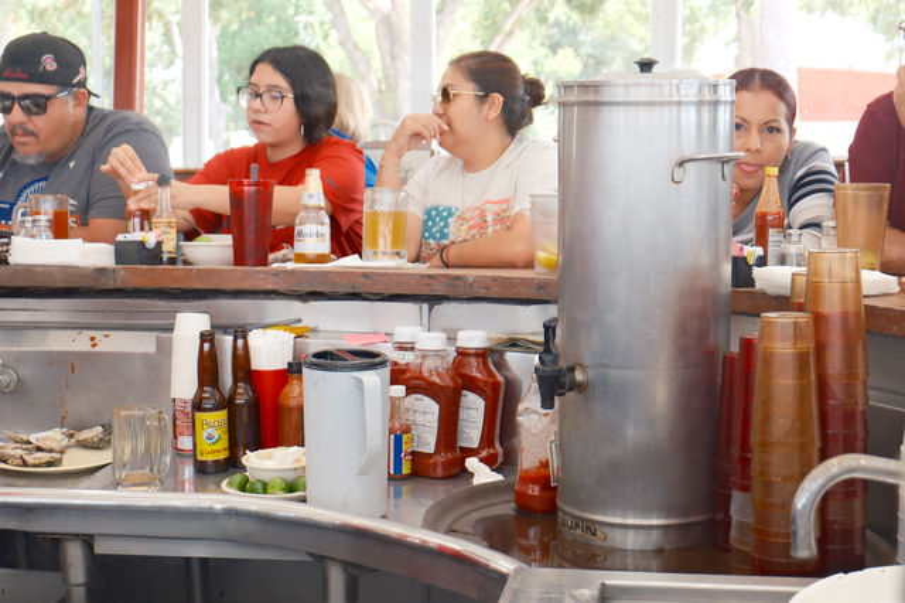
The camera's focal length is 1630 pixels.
real length of the drinking glass near (250,220) in feet?
~0.5 feet

Is the stainless steel beverage urn more than 1.5 feet wide, edge to edge? Return a boolean.
False

The glass of beer near (385,225): how wide in feet?
~0.3 feet

Across, is the squeeze bottle with red sauce near (433,408) bigger than 0.13 feet? Return a boolean.
True

Which is larger when measured along its greatest length, the stainless steel beverage urn or the squeeze bottle with red sauce near (433,408)?
The stainless steel beverage urn

wondering how long the glass of beer near (385,225) is
[feet]
~0.5 feet

